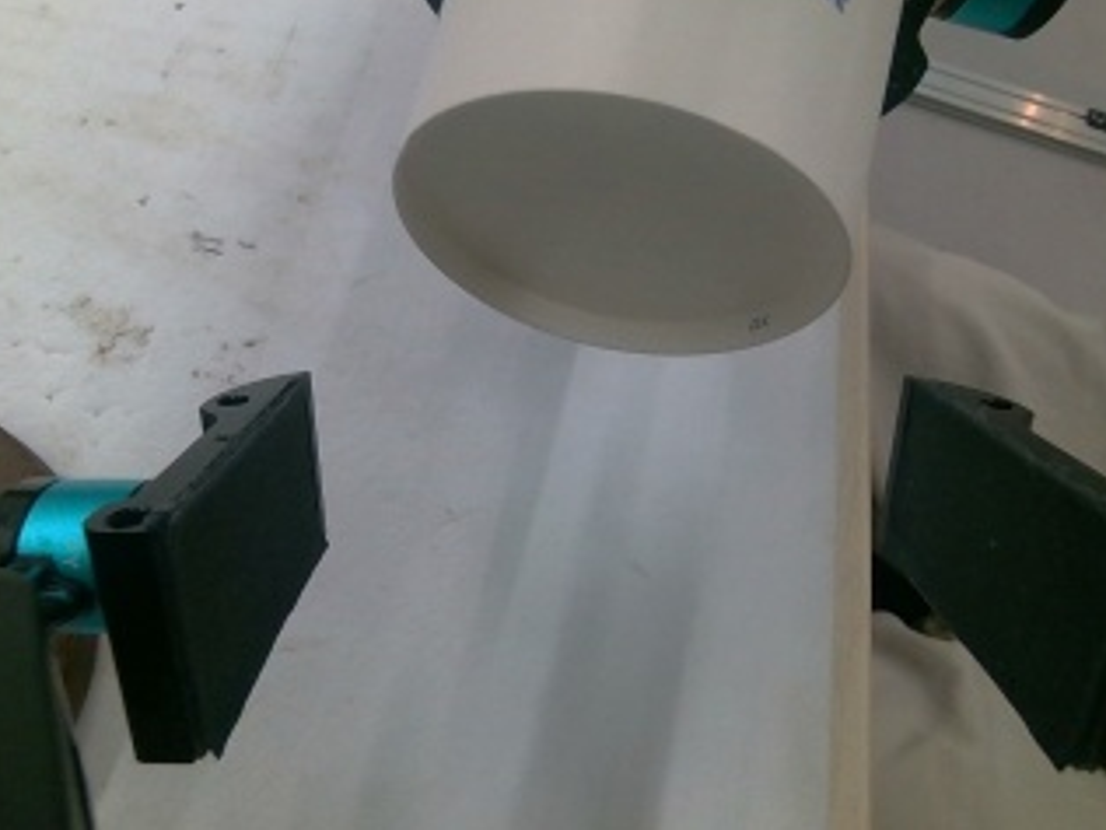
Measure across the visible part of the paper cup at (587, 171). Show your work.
Physical span ≈ 4.9 cm
Edge pixels: (397, 171), (866, 171)
Apparent span = 866 - 397 = 469 px
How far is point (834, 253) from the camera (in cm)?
7.8
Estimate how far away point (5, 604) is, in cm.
6.2
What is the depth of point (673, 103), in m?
0.07
